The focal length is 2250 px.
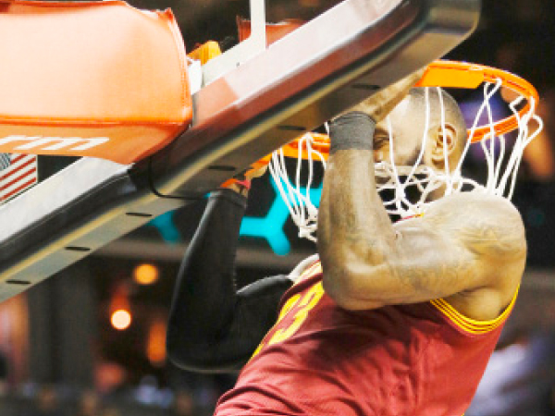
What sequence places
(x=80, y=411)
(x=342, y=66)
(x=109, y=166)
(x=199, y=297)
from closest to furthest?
(x=342, y=66)
(x=109, y=166)
(x=199, y=297)
(x=80, y=411)

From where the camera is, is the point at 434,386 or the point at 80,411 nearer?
the point at 434,386

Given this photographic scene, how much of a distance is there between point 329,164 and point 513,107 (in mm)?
1029

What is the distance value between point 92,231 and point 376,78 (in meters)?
1.19

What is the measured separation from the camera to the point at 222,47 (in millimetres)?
4500

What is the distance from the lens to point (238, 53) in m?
4.35

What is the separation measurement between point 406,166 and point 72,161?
2.53 ft

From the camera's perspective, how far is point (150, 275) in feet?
42.5

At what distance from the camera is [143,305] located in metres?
14.1

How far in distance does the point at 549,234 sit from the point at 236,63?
23.7 feet

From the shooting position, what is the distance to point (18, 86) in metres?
4.10

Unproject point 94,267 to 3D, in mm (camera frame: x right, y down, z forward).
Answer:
(-1071, 350, 13184)

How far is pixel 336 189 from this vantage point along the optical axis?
14.6 feet

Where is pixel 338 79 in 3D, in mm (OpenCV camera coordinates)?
(103, -218, 3832)

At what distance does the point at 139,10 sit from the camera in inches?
168

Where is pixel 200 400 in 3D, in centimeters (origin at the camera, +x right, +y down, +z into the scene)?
(-44, 110, 1287)

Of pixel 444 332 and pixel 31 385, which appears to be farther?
pixel 31 385

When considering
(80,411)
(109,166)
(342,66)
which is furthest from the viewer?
(80,411)

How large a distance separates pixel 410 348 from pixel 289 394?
278 millimetres

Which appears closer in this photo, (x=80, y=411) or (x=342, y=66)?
(x=342, y=66)

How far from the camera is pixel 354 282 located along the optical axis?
14.2ft

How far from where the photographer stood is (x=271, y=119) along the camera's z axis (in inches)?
158

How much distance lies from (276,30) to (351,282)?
0.51 m
